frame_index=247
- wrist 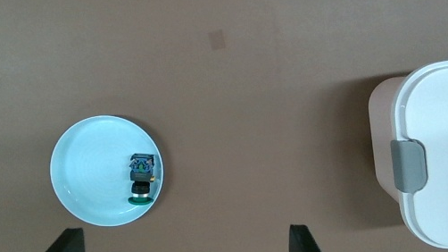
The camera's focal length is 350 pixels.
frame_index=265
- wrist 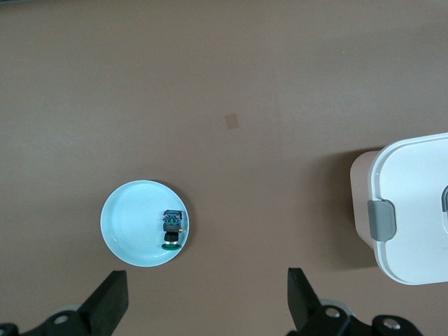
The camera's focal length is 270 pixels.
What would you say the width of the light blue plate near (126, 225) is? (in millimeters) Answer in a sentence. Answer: My estimate is 186 millimeters.
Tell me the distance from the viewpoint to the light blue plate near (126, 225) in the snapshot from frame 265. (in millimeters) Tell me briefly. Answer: 577 millimeters from the camera.
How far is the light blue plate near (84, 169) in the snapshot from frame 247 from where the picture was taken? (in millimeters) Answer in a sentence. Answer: It's 577 millimeters away.
